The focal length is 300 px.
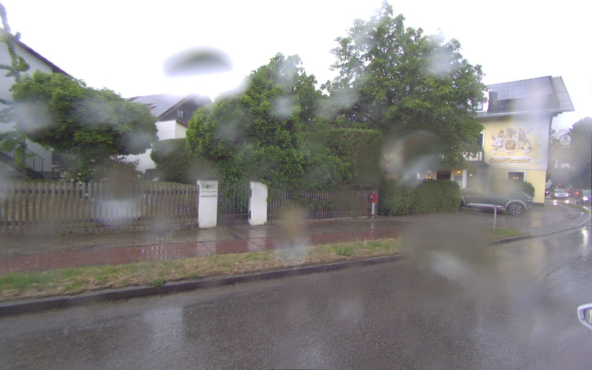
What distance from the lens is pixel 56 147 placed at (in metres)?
10.5

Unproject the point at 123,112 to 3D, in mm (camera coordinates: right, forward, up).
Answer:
(-5900, 10254, 2422)

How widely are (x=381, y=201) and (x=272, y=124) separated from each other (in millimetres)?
6366

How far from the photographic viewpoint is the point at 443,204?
51.3ft

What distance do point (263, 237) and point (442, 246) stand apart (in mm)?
4974

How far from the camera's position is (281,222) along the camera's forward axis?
31.7 ft

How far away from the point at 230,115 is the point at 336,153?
14.9ft

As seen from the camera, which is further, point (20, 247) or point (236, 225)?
point (236, 225)

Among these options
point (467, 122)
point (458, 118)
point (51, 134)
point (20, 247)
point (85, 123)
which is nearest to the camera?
point (20, 247)

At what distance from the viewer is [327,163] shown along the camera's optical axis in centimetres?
1060

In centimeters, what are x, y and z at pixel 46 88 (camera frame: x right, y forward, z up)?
(-765, 922, 288)

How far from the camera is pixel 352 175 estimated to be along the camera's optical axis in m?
11.4

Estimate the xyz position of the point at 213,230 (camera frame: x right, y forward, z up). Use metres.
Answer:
(-2.34, 8.38, -1.15)

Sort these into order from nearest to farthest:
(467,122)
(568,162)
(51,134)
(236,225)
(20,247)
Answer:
(20,247)
(236,225)
(51,134)
(467,122)
(568,162)

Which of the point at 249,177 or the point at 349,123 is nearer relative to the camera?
the point at 249,177

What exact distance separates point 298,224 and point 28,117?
29.1 feet

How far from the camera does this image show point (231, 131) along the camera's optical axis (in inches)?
354

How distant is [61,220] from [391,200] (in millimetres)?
11177

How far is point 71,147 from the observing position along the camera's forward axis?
406 inches

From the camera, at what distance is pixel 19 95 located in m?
9.23

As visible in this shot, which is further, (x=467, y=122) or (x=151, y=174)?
(x=151, y=174)

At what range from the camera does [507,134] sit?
2358cm

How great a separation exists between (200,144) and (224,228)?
2.81 meters
